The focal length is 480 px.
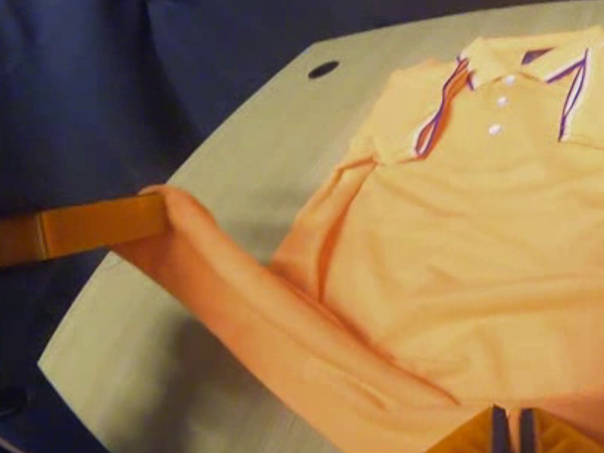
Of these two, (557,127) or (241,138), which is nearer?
(557,127)

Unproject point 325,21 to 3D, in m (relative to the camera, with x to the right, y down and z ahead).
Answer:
(0.013, -0.412, 0.787)

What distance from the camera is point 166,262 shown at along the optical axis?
28.3 centimetres

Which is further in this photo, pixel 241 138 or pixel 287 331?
pixel 241 138

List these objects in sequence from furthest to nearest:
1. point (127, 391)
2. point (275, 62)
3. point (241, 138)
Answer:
point (275, 62) > point (241, 138) > point (127, 391)

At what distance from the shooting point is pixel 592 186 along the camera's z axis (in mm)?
251

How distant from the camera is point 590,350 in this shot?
0.181 meters

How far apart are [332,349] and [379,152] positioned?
22.0 cm

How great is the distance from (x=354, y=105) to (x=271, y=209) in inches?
7.42

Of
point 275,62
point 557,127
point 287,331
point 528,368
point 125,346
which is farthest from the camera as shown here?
point 275,62

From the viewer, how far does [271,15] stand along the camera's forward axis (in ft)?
2.638

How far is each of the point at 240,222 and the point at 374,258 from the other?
189mm

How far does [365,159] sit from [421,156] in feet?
0.160

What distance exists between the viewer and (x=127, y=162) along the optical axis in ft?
3.103

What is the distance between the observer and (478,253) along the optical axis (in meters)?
0.265

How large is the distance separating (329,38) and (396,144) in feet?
1.749

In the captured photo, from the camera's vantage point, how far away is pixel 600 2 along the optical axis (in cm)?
46.7

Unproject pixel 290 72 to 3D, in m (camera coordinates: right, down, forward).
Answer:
(-0.036, -0.292, 0.780)

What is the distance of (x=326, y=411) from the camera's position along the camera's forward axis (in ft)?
0.737

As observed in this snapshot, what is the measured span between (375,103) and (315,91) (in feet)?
0.508

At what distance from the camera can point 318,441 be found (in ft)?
0.778

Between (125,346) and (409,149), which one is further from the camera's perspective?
(125,346)

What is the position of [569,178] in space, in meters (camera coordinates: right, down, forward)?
(0.171, -0.036, 0.268)
